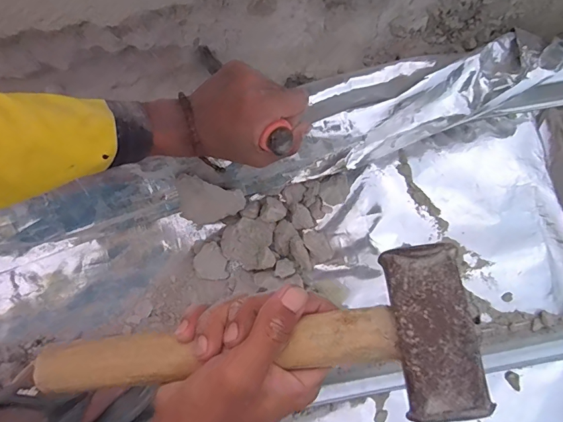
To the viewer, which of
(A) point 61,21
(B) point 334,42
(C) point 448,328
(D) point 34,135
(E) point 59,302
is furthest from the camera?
(E) point 59,302

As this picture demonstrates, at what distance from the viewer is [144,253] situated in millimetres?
516

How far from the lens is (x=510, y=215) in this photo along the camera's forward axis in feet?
1.563

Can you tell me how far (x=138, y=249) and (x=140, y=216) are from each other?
1.81 inches

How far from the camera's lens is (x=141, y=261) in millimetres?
517

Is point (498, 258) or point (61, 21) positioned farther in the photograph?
point (498, 258)

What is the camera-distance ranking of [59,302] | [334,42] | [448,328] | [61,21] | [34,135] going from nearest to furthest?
1. [448,328]
2. [34,135]
3. [61,21]
4. [334,42]
5. [59,302]

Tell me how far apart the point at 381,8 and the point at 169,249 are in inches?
15.06

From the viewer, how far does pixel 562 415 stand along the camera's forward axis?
480 millimetres

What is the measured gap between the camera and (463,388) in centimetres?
19.8

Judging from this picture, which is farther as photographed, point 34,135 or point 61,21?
point 61,21

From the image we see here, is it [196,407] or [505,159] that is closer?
[196,407]

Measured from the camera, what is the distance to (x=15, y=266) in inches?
19.68

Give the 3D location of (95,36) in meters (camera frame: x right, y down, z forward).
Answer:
(-0.186, -0.175, 0.398)

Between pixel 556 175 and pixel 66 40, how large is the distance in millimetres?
790

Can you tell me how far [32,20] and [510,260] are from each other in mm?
548

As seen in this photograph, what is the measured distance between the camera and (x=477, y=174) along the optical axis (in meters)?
0.469

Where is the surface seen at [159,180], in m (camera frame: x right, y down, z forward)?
(-0.148, -0.037, 0.482)

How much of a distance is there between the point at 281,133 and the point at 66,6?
0.196m

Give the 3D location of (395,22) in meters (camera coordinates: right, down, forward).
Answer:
(0.132, -0.219, 0.461)

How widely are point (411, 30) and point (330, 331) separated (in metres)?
0.400

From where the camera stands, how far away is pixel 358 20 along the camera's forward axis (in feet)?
1.465

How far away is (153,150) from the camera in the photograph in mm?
346
